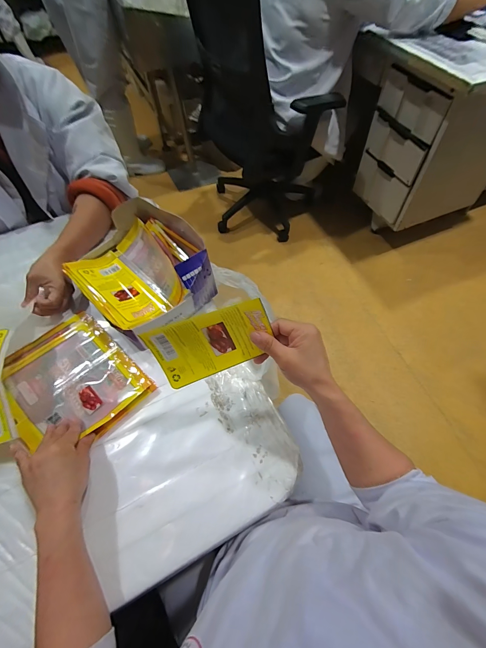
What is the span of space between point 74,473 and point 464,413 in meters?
1.355

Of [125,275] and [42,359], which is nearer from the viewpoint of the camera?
[42,359]

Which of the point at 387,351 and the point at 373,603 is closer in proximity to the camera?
the point at 373,603

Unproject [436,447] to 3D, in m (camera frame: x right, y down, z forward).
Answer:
(0.738, 0.473, 0.994)

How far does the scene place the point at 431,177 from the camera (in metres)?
1.195

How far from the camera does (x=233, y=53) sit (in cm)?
120.0

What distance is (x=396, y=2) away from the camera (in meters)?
1.017

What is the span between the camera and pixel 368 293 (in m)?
1.408

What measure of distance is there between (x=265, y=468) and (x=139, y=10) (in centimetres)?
174.6

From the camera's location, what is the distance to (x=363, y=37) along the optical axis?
3.800ft

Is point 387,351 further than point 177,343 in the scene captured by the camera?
Yes

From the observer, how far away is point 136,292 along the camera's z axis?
55.1cm

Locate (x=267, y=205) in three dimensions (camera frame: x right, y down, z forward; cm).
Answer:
(14.7, -63.8, 166.0)

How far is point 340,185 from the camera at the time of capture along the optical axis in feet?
5.331

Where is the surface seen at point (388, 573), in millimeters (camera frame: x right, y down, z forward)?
(95, 164, 165)

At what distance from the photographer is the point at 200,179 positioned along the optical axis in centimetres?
194.2

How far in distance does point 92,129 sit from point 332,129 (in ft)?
3.556

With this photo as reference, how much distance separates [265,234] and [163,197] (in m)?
0.615

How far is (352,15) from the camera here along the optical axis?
1088 millimetres

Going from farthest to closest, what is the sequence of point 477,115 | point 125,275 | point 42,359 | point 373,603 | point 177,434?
1. point 477,115
2. point 125,275
3. point 42,359
4. point 177,434
5. point 373,603

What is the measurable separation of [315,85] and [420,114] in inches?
16.46

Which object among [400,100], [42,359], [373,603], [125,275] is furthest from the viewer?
[400,100]

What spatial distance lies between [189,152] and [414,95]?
1.250 metres
